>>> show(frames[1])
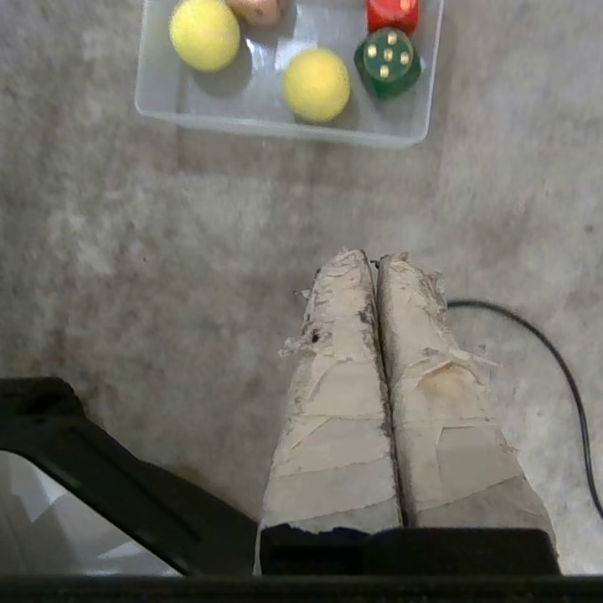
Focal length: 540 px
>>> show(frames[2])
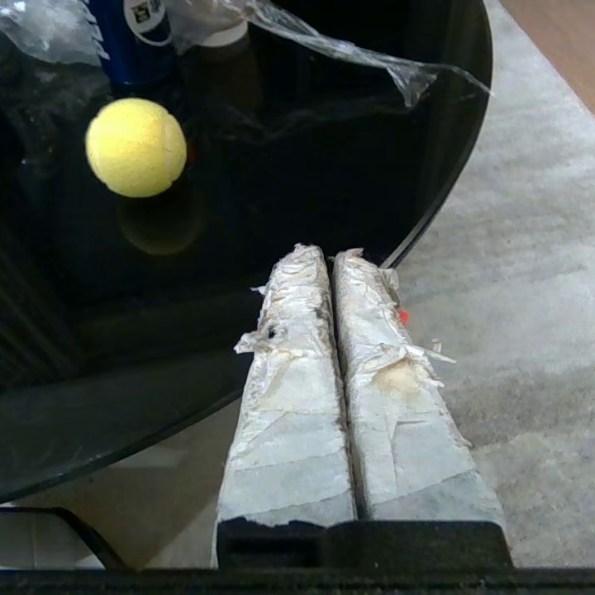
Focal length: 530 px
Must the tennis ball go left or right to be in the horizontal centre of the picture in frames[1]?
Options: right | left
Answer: right
